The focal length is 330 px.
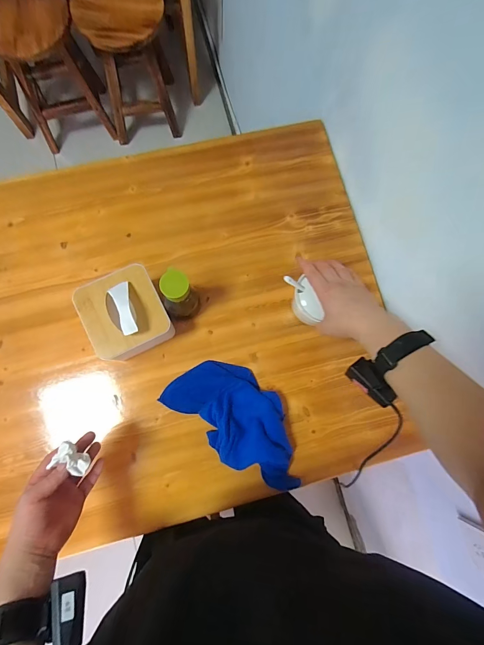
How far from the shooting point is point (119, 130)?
1.346 m

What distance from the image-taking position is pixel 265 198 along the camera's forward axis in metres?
0.647

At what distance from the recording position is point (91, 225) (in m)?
0.623

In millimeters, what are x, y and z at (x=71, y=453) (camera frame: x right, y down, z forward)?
(-223, 172, 416)

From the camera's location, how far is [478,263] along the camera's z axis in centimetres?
46.5

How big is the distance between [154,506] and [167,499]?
0.086 ft

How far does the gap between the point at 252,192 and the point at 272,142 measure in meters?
0.117

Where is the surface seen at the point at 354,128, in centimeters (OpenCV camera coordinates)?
(19.8, -34.0, 59.2)

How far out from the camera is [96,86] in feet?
4.351

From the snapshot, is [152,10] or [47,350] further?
[152,10]

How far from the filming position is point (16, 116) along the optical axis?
127.7 cm

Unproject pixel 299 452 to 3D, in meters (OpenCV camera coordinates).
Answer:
(0.100, 0.229, 0.567)

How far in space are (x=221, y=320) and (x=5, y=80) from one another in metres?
1.422

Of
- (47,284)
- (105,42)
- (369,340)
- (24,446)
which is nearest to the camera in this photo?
(369,340)

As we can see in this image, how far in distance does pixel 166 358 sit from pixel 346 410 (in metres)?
0.340

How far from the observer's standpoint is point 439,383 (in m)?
0.347

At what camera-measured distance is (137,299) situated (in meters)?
0.517

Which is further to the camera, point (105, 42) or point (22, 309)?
point (105, 42)

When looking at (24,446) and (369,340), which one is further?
(24,446)

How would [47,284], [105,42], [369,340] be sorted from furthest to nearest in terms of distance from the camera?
[105,42] > [47,284] > [369,340]

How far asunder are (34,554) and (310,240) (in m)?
0.632

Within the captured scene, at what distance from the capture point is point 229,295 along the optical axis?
0.617 metres

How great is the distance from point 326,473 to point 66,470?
417mm
